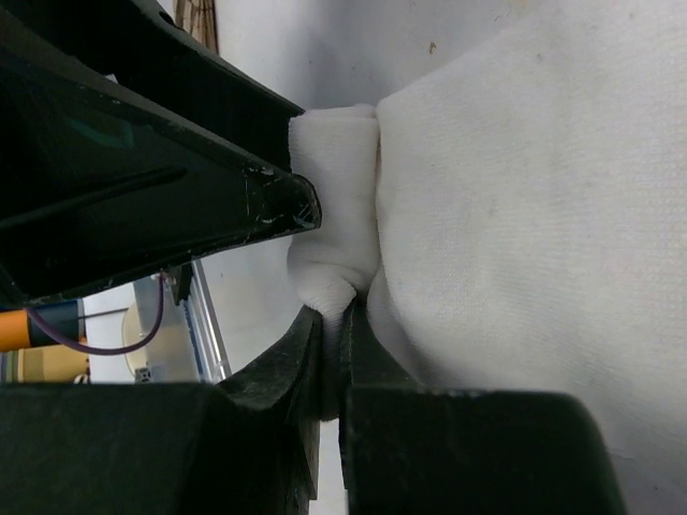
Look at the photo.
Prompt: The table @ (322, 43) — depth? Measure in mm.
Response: Approx. 170 mm.

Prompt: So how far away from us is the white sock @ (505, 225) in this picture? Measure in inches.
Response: Approx. 4.0 in.

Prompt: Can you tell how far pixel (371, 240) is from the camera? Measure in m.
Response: Approx. 0.132 m.

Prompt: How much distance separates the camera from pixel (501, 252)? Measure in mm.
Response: Approx. 102 mm.

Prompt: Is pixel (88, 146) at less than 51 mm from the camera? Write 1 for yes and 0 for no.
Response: 0

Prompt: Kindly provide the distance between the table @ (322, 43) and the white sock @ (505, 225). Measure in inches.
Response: Approx. 4.5 in.

